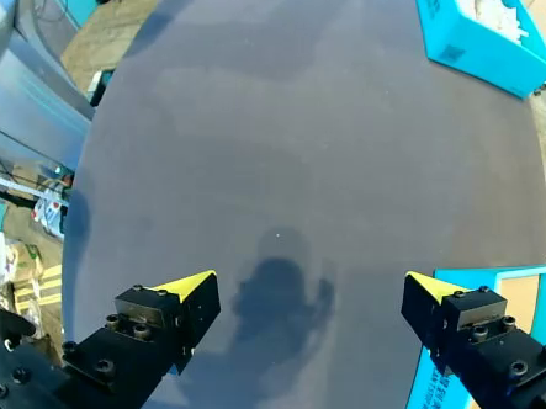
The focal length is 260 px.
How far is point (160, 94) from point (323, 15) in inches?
14.05

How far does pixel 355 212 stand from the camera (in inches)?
14.04

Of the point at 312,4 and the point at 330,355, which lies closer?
the point at 330,355

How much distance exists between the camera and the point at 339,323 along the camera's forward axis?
333 mm

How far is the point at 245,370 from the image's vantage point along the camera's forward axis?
329 mm

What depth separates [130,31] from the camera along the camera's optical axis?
54.25 inches

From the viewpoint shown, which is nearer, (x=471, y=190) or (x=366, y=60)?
(x=471, y=190)

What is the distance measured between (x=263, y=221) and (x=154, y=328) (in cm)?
29.1

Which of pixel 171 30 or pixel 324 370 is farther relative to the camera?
pixel 171 30

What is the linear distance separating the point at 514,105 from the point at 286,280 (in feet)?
2.046

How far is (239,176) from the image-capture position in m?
0.374

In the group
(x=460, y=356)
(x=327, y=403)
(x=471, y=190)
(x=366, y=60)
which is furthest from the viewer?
(x=366, y=60)

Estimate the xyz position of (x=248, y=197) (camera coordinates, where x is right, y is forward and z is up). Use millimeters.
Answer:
(-35, 369, 9)

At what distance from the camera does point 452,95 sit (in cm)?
37.8

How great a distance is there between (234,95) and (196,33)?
0.631ft

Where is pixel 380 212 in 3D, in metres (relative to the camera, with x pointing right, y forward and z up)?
(0.155, 0.354, -0.013)

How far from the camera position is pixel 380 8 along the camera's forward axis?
42.1 centimetres

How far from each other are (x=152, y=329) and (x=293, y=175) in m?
0.317

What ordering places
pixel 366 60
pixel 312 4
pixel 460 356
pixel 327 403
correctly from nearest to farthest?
pixel 460 356 < pixel 327 403 < pixel 366 60 < pixel 312 4

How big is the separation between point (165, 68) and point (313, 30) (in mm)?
294

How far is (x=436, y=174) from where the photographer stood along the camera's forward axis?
35.7 centimetres

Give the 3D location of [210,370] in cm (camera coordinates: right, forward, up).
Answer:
(-10.5, 33.2, -25.3)

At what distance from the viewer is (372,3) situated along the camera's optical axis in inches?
16.71
